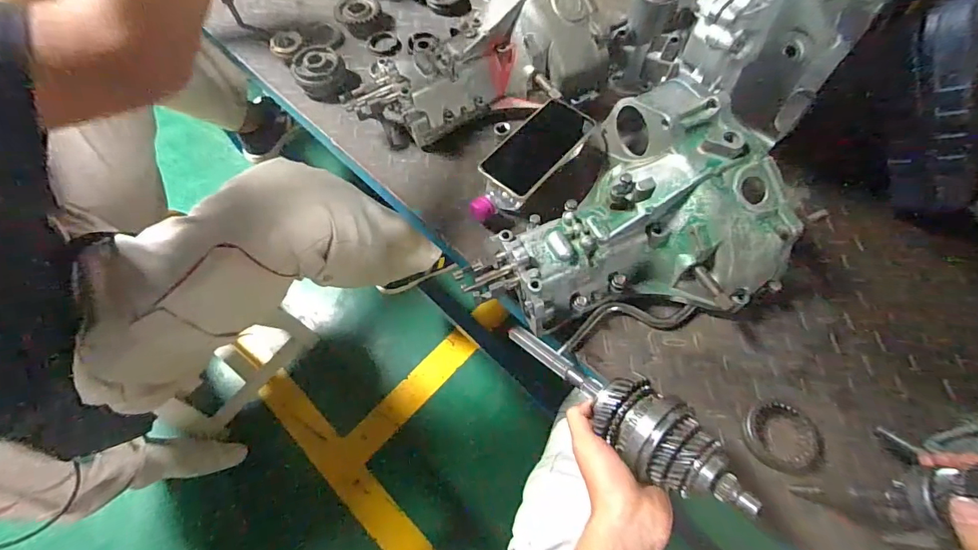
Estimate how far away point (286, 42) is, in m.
0.719
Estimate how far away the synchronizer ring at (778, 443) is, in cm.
48.5
